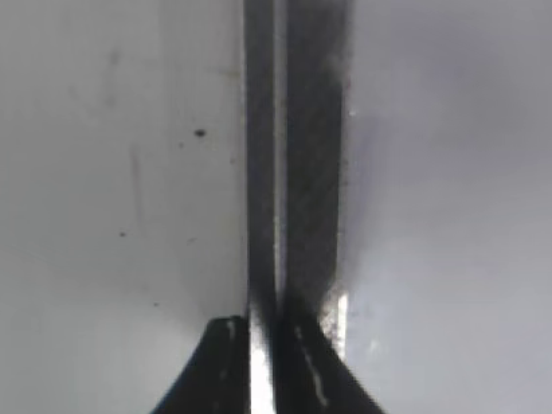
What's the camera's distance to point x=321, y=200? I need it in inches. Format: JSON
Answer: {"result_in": 4.3}
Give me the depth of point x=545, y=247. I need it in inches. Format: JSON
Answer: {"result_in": 4.5}
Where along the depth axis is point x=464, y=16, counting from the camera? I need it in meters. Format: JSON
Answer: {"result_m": 0.099}
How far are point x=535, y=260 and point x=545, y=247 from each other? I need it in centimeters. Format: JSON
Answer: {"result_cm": 0.3}
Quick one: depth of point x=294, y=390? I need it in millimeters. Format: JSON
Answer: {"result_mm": 97}
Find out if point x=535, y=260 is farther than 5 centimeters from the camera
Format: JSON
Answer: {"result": true}
